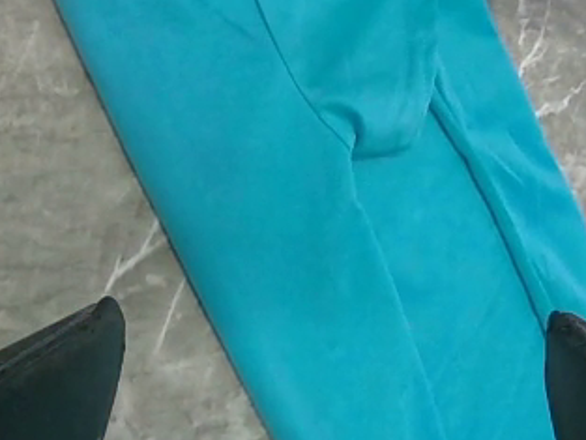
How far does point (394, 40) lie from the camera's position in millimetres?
391

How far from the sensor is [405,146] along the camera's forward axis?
389 mm

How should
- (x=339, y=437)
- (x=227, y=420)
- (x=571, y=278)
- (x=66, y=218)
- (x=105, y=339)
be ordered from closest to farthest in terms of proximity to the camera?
(x=105, y=339)
(x=66, y=218)
(x=227, y=420)
(x=339, y=437)
(x=571, y=278)

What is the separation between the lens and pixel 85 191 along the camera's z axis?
30.3cm

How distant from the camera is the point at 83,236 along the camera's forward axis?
0.989 feet

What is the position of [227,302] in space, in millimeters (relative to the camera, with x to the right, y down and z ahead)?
(-28, 36, 325)

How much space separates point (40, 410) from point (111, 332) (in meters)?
0.03

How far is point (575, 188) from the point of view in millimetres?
488

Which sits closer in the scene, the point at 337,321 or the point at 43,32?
the point at 43,32

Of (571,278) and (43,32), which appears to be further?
(571,278)

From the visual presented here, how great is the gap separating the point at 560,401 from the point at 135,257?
21.5cm

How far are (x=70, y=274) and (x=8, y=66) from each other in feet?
0.27

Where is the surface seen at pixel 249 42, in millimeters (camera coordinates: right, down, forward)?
(-19, -81, 340)

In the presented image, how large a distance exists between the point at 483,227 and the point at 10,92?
266 millimetres

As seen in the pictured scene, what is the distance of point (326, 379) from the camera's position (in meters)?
0.35

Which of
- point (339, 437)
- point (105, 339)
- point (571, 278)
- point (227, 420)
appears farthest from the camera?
point (571, 278)

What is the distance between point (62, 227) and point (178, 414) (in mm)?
93

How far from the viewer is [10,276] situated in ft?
0.93

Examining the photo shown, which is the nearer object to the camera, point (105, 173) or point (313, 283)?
point (105, 173)

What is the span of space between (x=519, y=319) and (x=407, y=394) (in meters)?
0.10

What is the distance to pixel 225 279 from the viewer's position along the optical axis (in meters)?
0.33

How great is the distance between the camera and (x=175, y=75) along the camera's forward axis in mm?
319

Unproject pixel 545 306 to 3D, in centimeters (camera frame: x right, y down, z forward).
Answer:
(15.7, 5.4, 44.3)
